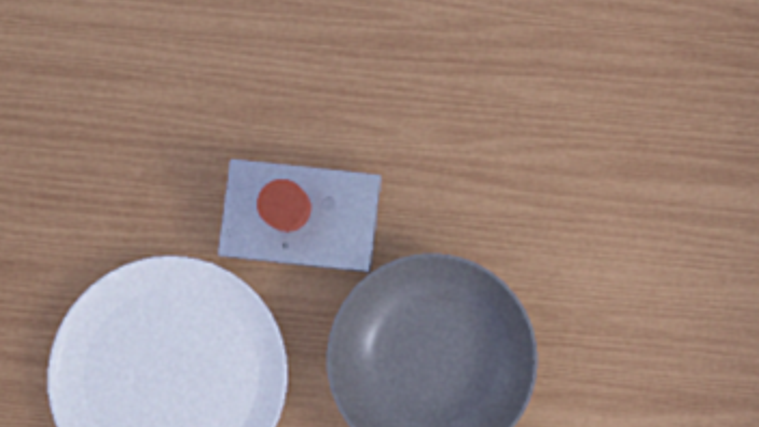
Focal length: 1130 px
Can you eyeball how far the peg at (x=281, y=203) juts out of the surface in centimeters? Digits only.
3.6
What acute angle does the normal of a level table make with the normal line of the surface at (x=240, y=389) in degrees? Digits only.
0
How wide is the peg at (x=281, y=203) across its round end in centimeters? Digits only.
4.1
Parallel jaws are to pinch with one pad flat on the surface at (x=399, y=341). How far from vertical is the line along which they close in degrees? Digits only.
1
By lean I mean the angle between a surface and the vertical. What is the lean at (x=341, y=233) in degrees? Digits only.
90
